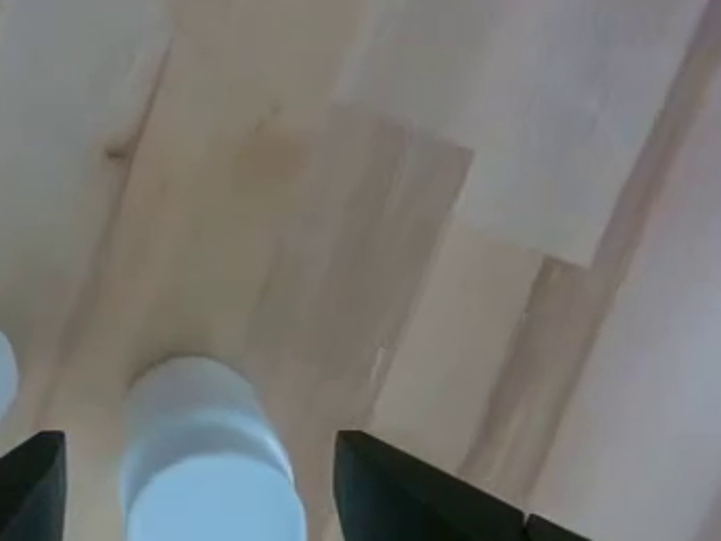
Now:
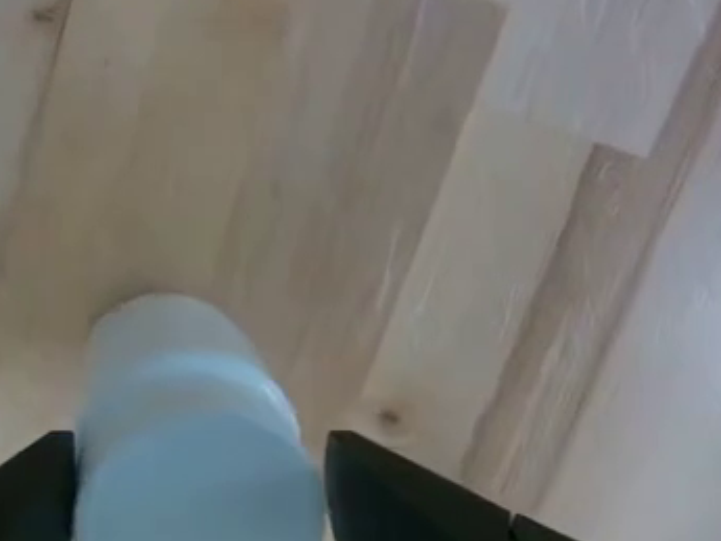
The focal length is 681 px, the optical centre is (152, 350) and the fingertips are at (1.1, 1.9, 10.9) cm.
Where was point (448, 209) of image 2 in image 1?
[428, 303]
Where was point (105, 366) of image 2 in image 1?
[143, 414]
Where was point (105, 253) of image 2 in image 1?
[154, 328]
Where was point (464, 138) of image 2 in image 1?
[441, 249]
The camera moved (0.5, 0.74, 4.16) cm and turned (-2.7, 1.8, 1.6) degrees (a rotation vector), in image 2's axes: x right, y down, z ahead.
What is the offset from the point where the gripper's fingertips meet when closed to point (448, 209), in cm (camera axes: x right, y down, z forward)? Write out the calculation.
Match in image 1: (428, 303)
Lens distortion: small
Corrected for the turn = (428, 303) rotated by (2.7, -1.8, -1.6) degrees = (403, 264)
Disparity in y = 264 - 209 = 55 px
Pixels from centre = 264 - 350 = -86 px
Depth = (focal length × move down - pixels from centre × move ahead) / disparity = (681 × 0.74 - (-86) × 4.16) / 55 = (503.94 - (-357.76)) / 55 = 861.7 / 55 = 15.7 cm
Right of the camera = (x - centre x) × depth / focal length = (448 - 152) × 15.7 / 681 = 6.8 cm
Down from the camera = (y - centre y) × depth / focal length = (209 - 350) × 15.7 / 681 = -3.3 cm
Offset = (right, down, depth) - fingertips = (6.8, -3.3, 15.7) - (1.1, 1.9, 10.9) = (5.7, -5.2, 4.8) cm
Between the fingers? no
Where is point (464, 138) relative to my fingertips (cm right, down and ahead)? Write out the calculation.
Match in image 1: (441, 249)
Lens distortion: small
Corrected for the turn = (441, 249) rotated by (2.7, -1.8, -1.6) degrees = (415, 210)
Disparity in y = 210 - 138 = 72 px
Pixels from centre = 210 - 350 = -140 px
Depth = (focal length × move down - pixels from centre × move ahead) / disparity = (681 × 0.74 - (-140) × 4.16) / 72 = (503.94 - (-582.4)) / 72 = 1086.34 / 72 = 15.1 cm
Right of the camera = (x - centre x) × depth / focal length = (464 - 152) × 15.1 / 681 = 6.9 cm
Down from the camera = (y - centre y) × depth / focal length = (138 - 350) × 15.1 / 681 = -4.7 cm
Offset = (right, down, depth) - fingertips = (6.9, -4.7, 15.1) - (1.1, 1.9, 10.9) = (5.8, -6.6, 4.2) cm
Between the fingers? no
